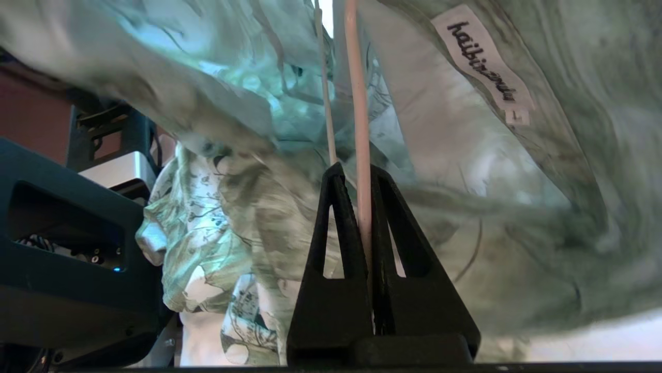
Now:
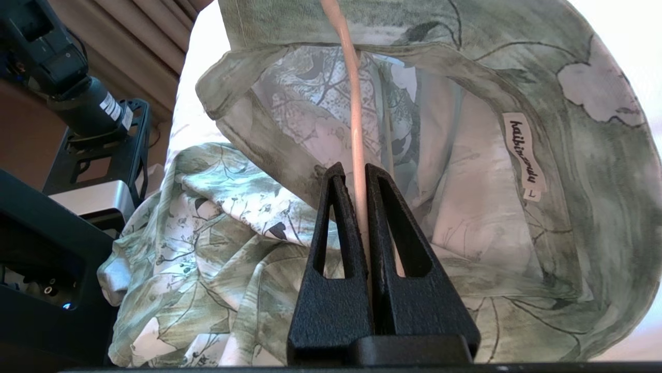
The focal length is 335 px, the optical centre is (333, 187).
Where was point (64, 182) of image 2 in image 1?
[84, 160]
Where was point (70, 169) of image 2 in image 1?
[86, 147]
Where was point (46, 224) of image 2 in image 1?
[82, 198]
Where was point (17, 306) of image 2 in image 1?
[77, 271]
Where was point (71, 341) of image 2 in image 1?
[128, 297]
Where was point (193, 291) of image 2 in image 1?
[230, 241]
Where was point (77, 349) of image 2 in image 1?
[134, 304]
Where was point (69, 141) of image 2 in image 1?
[78, 120]
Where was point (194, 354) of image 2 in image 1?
[241, 292]
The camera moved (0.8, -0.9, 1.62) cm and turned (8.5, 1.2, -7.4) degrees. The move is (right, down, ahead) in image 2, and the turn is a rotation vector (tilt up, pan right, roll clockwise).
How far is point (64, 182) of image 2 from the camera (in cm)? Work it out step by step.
In image 1: (84, 160)
Lens distortion: small
With the camera's turn undone = (84, 160) rotated by (-8.5, -1.2, 7.4) degrees = (77, 177)
Disparity in x = 77 - 64 = 13 px
Pixels from centre = 77 - 333 = -256 px
Depth = (focal length * move right - pixels from centre * move ahead) / disparity = (335 * 0.8 - (-256) * 1.62) / 13 = (268 - (-414.72)) / 13 = 682.72 / 13 = 52.5 cm
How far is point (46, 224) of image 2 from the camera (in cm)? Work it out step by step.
In image 1: (82, 198)
Lens distortion: small
With the camera's turn undone = (82, 198) rotated by (-8.5, -1.2, 7.4) degrees = (66, 215)
Disparity in x = 66 - 46 = 20 px
Pixels from centre = 66 - 333 = -267 px
Depth = (focal length * move right - pixels from centre * move ahead) / disparity = (335 * 0.8 - (-267) * 1.62) / 20 = (268 - (-432.54)) / 20 = 700.54 / 20 = 35.0 cm
